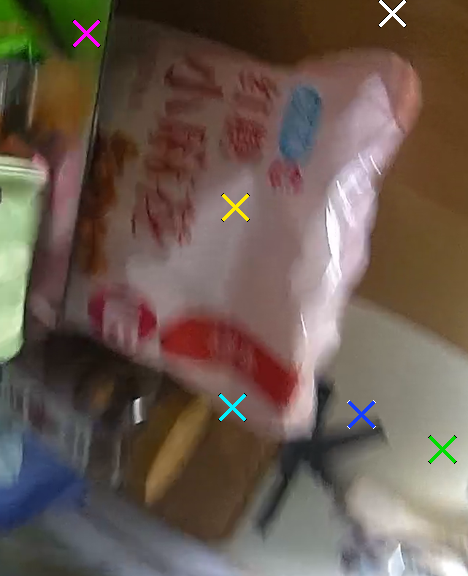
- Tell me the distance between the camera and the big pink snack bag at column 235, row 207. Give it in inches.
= 10.4
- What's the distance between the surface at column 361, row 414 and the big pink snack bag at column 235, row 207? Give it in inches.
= 7.9
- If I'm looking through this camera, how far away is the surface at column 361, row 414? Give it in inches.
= 15.2
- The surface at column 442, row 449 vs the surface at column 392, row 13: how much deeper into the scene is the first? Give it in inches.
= 4.9
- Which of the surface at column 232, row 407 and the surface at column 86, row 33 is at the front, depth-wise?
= surface at column 86, row 33
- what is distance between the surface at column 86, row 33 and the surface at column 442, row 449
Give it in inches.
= 13.9
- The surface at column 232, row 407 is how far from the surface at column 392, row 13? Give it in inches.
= 10.0
